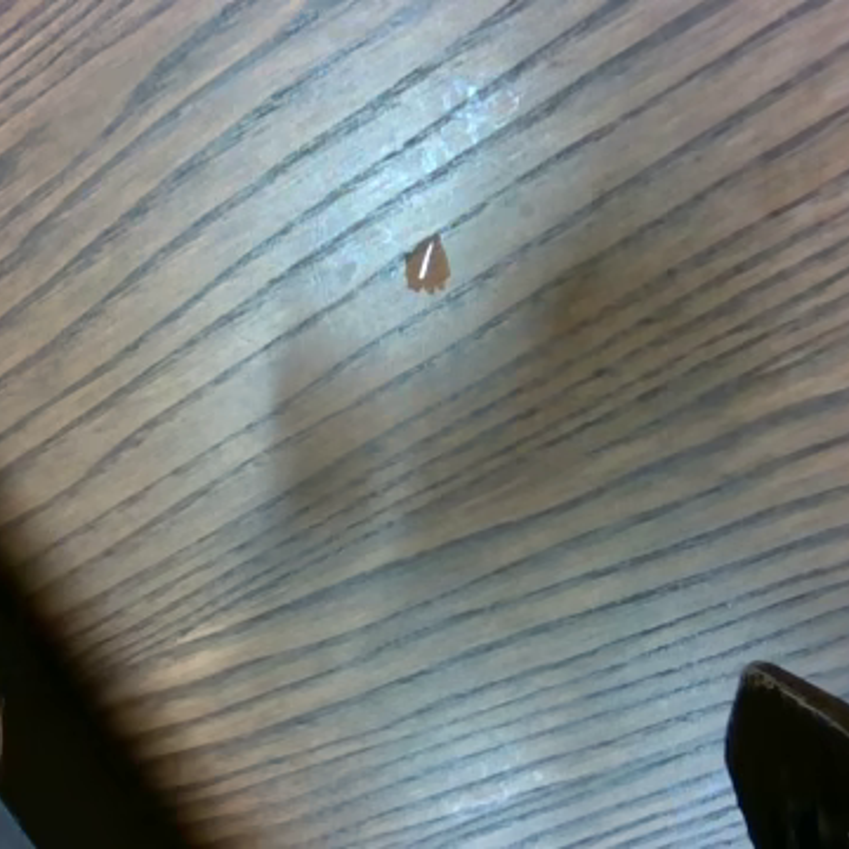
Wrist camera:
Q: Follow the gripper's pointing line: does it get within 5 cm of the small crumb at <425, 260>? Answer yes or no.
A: Yes
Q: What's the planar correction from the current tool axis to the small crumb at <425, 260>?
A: 1.3 cm right, 3.6 cm up
